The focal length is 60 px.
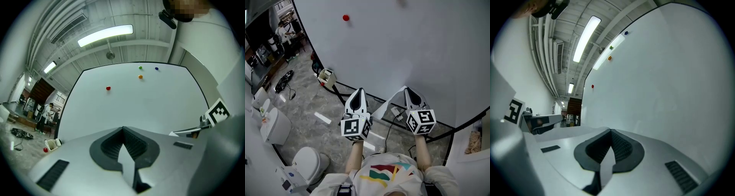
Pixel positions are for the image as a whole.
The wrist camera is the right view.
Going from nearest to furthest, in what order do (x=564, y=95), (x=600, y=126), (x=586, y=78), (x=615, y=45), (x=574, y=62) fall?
(x=600, y=126), (x=615, y=45), (x=586, y=78), (x=574, y=62), (x=564, y=95)

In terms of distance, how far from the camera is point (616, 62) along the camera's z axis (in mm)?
241

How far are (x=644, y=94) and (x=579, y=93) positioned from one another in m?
4.155

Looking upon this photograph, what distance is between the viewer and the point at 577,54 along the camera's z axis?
1132 millimetres

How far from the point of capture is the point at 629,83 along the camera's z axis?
0.166 meters

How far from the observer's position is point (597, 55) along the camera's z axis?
1.524 m

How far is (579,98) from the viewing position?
400.5cm

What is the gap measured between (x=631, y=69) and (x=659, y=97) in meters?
0.120

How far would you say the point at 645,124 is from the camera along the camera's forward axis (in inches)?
4.32

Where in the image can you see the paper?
(605,164)

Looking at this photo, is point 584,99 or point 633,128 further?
point 584,99

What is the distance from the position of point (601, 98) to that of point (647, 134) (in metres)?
0.236

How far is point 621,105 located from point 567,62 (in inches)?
96.91

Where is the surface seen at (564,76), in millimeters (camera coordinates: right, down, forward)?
(-2193, -999, 2125)

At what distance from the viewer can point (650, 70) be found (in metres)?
0.122

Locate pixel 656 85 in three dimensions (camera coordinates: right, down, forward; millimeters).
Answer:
(96, -27, 108)

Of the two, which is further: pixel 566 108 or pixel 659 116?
pixel 566 108

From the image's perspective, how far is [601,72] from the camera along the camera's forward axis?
1.179ft
